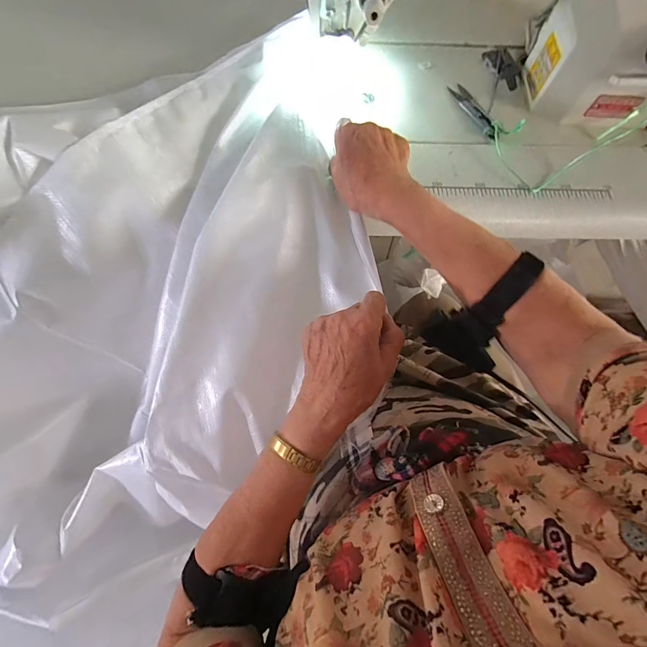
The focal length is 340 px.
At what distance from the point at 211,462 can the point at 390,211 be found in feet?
0.98

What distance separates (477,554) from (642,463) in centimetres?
10.5

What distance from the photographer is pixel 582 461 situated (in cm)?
22.7

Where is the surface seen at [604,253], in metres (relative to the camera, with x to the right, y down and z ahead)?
(0.520, -0.129, 0.633)

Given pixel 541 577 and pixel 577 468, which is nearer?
pixel 541 577

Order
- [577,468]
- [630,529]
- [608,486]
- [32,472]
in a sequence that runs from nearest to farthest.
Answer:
[630,529]
[608,486]
[577,468]
[32,472]

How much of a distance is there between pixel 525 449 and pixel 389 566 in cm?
12.9

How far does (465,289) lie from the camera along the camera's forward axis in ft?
0.99

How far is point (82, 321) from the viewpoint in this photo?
0.40m

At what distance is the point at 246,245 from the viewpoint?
0.34m

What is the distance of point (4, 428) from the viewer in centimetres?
46.0

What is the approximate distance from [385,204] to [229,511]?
289 mm

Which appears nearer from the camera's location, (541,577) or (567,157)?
(541,577)

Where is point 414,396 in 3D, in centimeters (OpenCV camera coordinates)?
(11.4, 9.2, 43.1)

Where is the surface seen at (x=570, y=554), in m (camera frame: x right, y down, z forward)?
(0.122, 0.115, 0.170)

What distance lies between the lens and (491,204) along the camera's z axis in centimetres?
38.1

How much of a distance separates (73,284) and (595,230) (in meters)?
0.58

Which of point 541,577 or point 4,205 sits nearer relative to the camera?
point 541,577

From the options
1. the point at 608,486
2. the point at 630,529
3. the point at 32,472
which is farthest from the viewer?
the point at 32,472

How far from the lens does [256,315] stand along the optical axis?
337 mm

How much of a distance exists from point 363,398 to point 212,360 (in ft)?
0.51

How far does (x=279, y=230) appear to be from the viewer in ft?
1.13

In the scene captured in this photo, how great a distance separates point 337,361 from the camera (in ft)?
0.91
